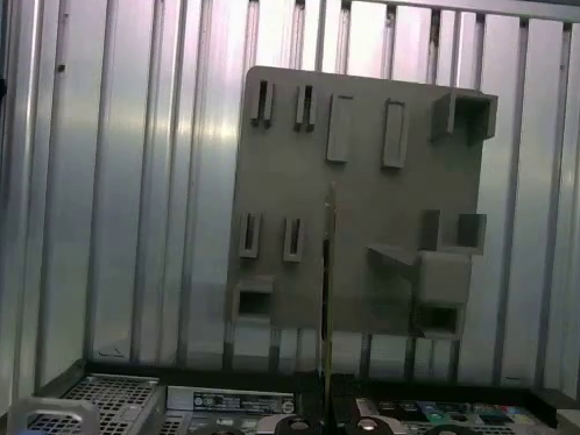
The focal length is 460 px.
Prompt: Of pixel [514, 432] and pixel [557, 155], which lies nearer to the camera?
Response: pixel [514, 432]

Prompt: Estimate how far pixel [559, 364] lies from pixel [21, 243] in the physical scene. Give it in centimeters. Digits only.
Response: 48.0

Prompt: depth from camera for pixel [563, 230]
Give it in centimeters. Digits only.
Response: 40.5

Prompt: How far off is pixel [478, 136] from whoever took this picture? Give it in centimeters. Digits only.
Response: 37.5

Prompt: Depth of pixel [559, 364] from the viewer? Give it in centimeters. Digits only.
Response: 40.6

